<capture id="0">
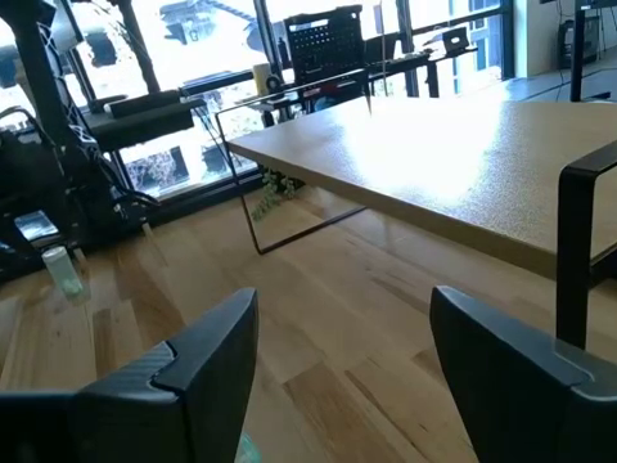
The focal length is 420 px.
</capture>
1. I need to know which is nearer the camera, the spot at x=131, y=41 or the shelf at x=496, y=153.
shelf at x=496, y=153
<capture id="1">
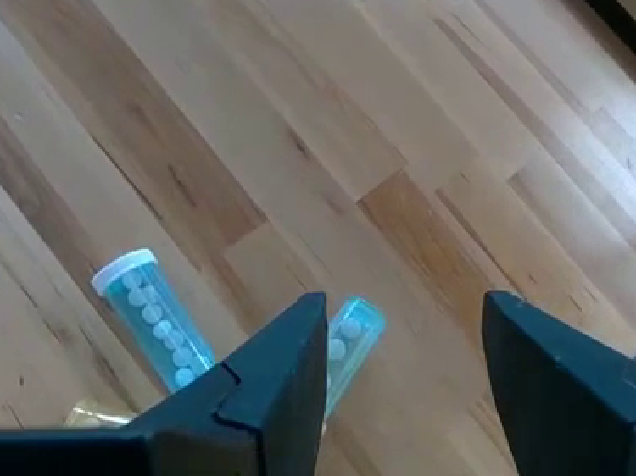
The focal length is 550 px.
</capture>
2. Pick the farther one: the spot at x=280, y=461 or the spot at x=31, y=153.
spot at x=31, y=153
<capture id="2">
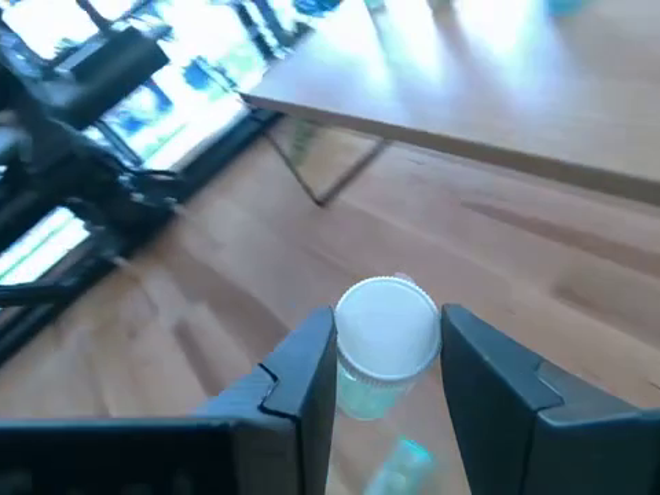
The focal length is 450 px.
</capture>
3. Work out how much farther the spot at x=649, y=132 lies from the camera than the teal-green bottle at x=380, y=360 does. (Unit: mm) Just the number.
54
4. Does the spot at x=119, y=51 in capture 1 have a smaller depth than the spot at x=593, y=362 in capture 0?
No
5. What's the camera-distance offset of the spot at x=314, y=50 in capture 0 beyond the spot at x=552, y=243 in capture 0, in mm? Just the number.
2239
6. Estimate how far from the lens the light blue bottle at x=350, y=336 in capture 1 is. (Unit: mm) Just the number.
257
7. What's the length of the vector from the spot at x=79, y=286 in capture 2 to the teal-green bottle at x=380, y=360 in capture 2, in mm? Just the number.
642
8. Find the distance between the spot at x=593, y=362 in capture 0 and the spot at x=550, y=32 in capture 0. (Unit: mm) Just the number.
5594
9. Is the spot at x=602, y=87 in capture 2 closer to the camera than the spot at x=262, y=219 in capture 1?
Yes
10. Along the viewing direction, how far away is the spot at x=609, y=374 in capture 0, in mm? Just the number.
61
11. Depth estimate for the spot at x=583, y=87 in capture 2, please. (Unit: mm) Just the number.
189
